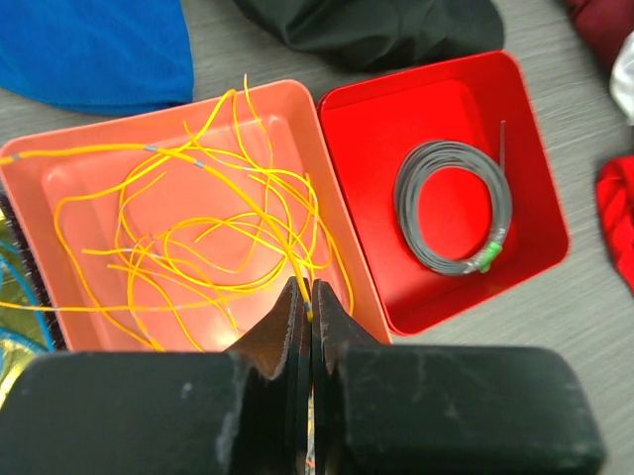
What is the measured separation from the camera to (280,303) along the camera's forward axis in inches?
4.39

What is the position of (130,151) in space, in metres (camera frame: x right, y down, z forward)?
(-0.133, -0.062, 0.273)

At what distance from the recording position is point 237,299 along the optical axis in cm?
29.5

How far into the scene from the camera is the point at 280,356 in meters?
0.073

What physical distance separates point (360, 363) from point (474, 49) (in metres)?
0.354

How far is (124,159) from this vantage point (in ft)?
0.893

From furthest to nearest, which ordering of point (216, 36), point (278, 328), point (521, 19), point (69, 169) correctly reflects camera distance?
1. point (521, 19)
2. point (216, 36)
3. point (69, 169)
4. point (278, 328)

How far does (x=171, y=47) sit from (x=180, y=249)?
0.143 meters

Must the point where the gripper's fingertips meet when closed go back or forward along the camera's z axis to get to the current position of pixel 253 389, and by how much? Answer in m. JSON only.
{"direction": "back", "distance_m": 0.110}

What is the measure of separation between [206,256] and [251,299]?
0.153 feet

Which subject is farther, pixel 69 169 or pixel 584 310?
pixel 584 310

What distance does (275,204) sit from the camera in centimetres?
30.6

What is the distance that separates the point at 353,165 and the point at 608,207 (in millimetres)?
290

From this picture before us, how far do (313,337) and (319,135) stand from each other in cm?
19.2

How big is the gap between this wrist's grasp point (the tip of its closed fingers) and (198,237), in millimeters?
162

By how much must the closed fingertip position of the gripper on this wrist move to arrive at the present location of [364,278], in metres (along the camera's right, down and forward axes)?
(0.035, 0.009, 0.122)

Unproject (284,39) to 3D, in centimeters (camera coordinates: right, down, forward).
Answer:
(-2.1, -12.8, 24.7)

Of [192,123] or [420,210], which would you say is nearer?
[192,123]

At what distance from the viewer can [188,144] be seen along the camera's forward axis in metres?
0.285

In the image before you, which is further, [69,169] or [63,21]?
[69,169]

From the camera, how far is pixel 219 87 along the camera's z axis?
0.296m

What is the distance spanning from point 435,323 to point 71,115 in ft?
0.975

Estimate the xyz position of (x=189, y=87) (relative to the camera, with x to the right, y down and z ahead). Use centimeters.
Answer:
(-9.1, -10.8, 27.5)

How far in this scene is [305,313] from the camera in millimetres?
104

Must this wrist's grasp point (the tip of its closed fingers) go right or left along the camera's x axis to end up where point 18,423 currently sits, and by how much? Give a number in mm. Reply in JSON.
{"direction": "left", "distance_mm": 20}

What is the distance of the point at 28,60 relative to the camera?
0.768 feet

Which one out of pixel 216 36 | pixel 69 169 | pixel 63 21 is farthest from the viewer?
pixel 216 36
